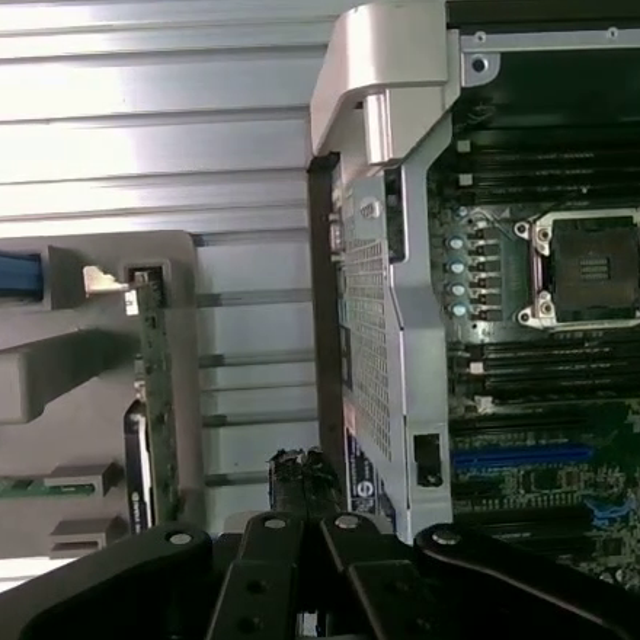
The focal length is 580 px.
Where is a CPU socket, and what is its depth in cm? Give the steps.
Pixel: (601, 274)
Edges: (596, 211), (600, 327)
Size in pixels = sqrt((600 - 596)**2 + (327 - 211)**2) = 116 px
Physical size ~ 7.4 cm
Distance = focal length * physical size / size in pixels = 580 * 7.4 / 116 = 37.0 cm
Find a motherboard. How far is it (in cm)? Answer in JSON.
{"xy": [588, 242], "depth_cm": 36.1}
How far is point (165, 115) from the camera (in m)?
0.370
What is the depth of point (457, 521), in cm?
36.7
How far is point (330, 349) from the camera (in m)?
0.361
